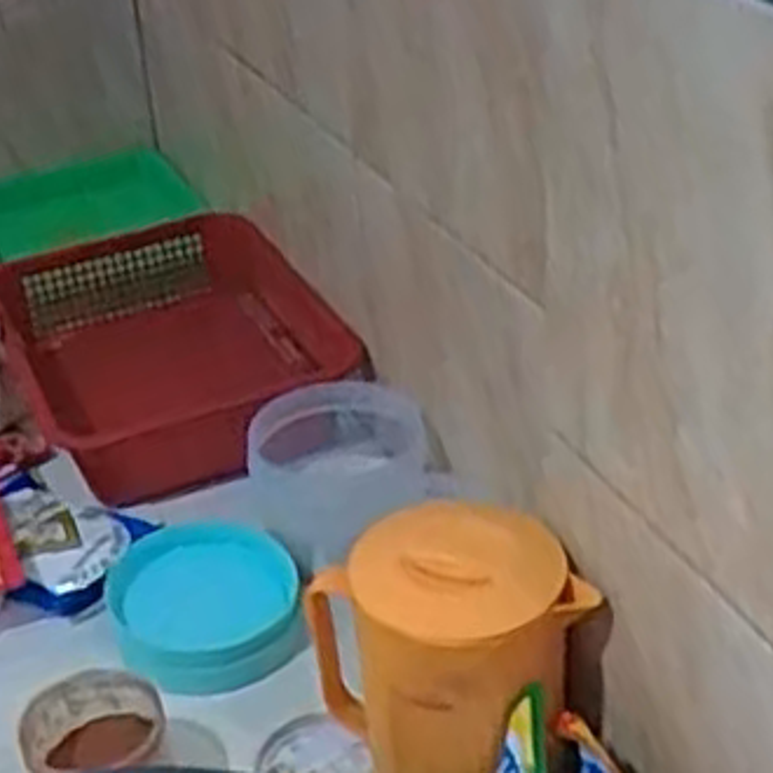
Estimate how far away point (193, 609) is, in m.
0.94
